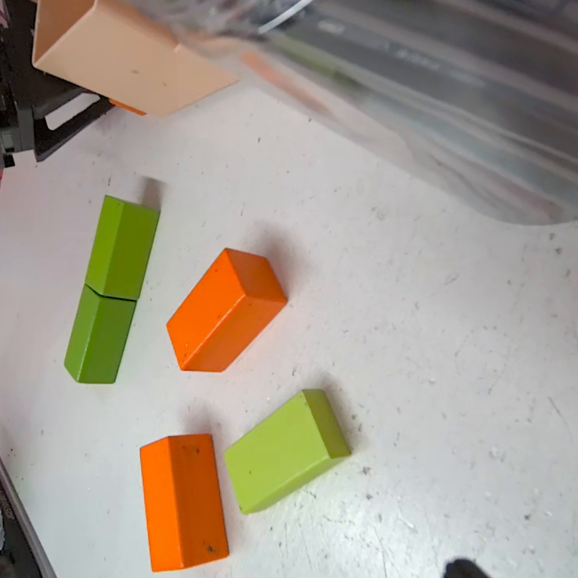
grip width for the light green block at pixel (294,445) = 3.1 cm
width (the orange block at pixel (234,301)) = 3.9 cm
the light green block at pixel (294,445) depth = 22.0 cm
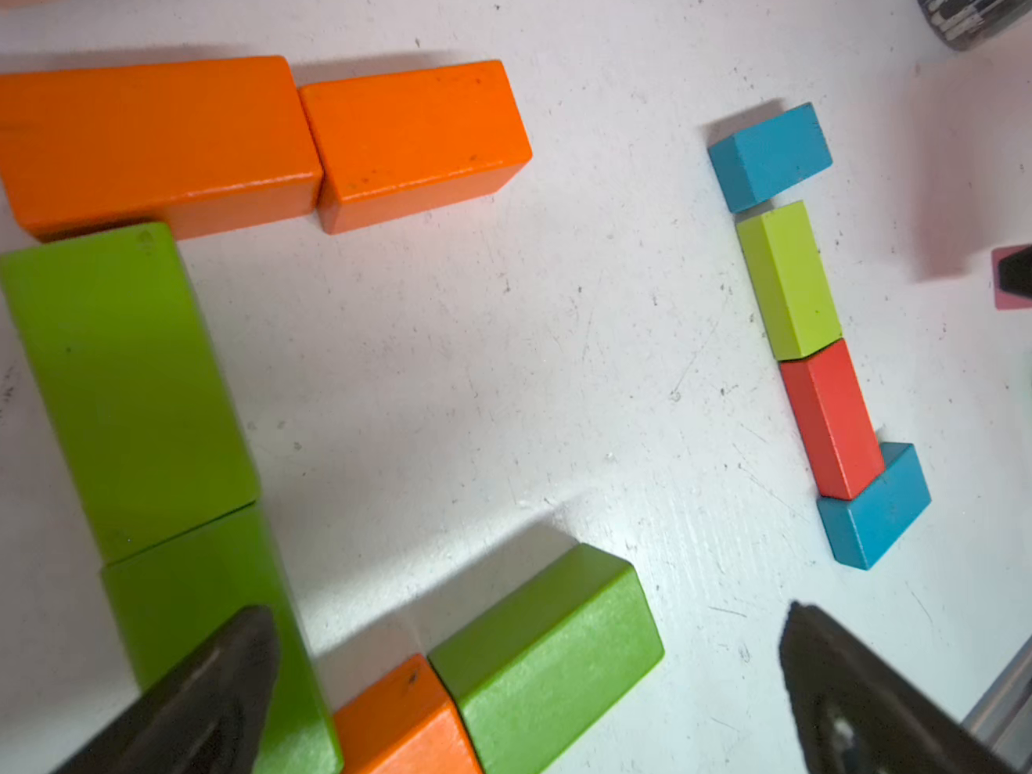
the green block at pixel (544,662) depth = 13.8 cm
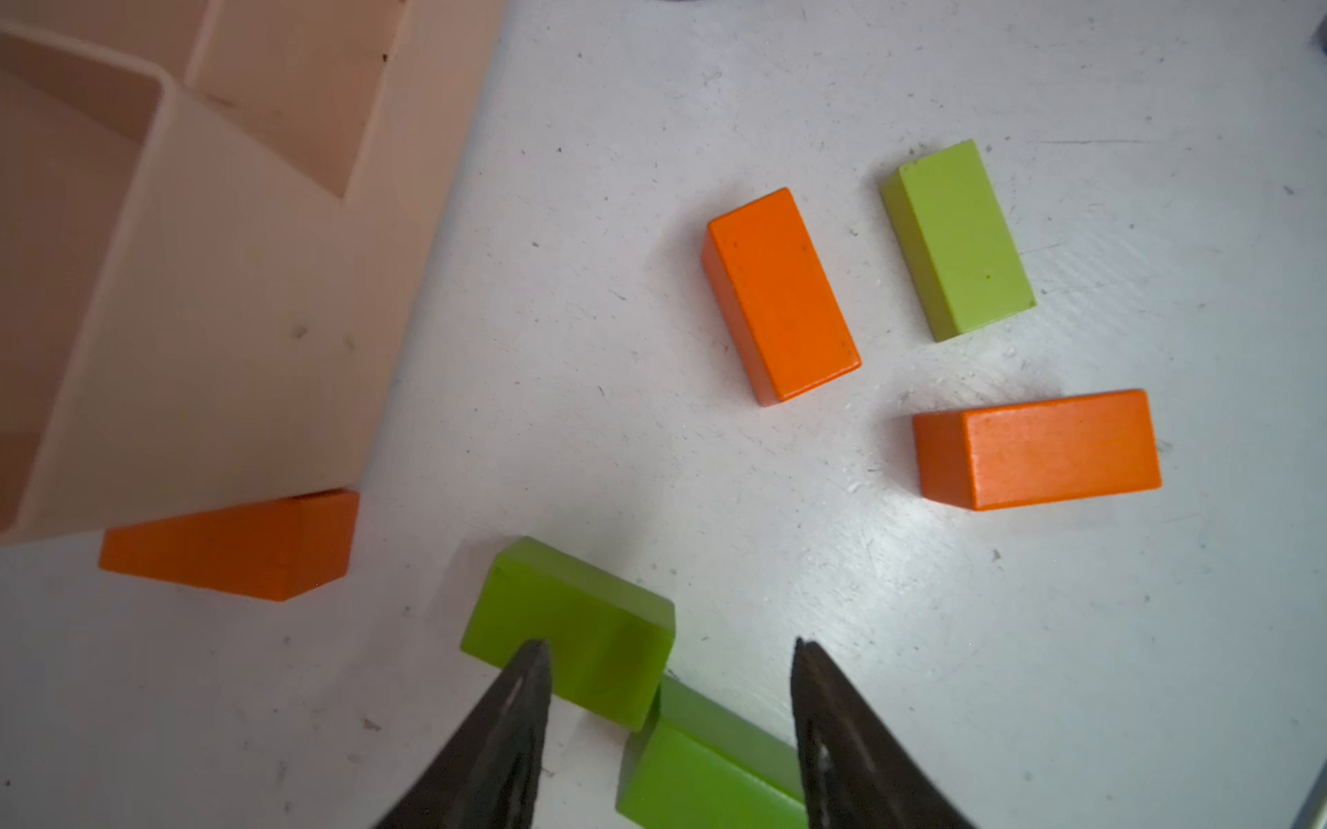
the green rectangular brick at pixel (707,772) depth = 13.7 cm
